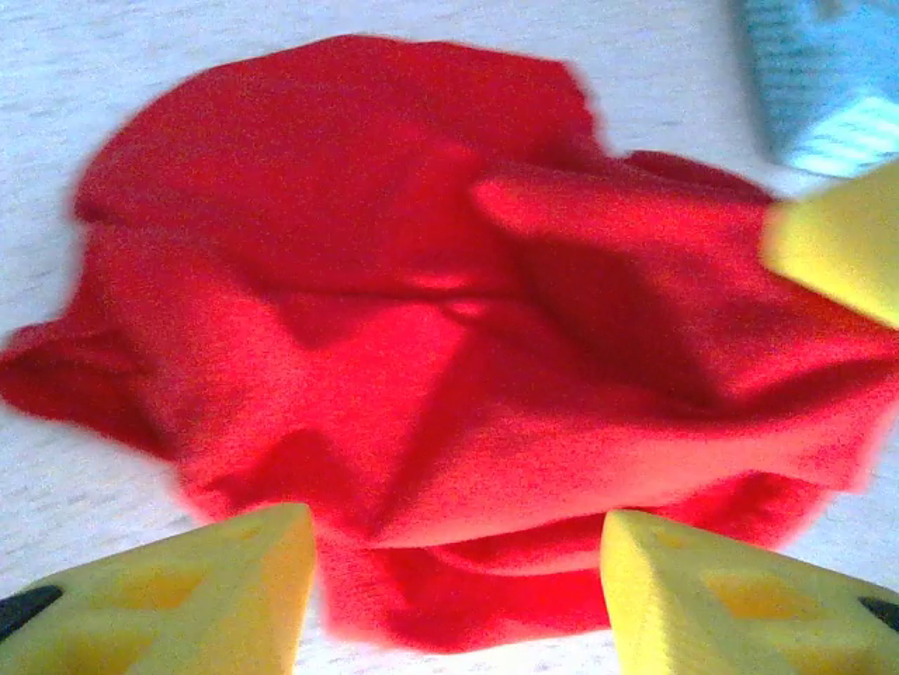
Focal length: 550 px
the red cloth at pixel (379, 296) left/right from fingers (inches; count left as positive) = 1.1
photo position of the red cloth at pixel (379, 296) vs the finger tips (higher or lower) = higher
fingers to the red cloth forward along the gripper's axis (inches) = 4.6
